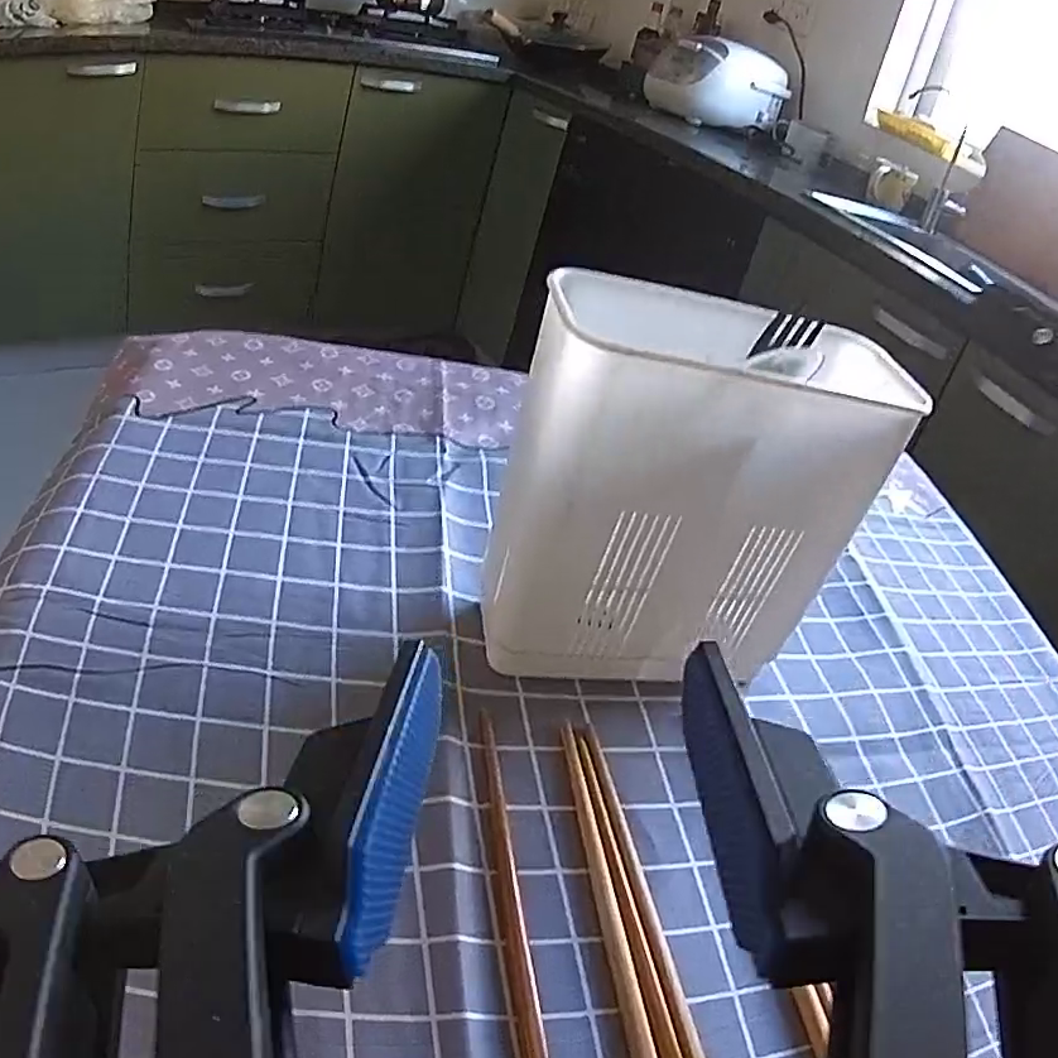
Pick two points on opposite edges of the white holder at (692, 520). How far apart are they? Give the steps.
Actual size ~ 16.4 cm
Edge pixels: (662, 680), (748, 303)
Size in the image = sqrt((748 - 662)**2 + (680 - 303)**2) = 387 px
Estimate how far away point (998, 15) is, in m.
1.286
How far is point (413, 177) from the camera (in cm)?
174.3
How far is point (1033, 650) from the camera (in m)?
0.431
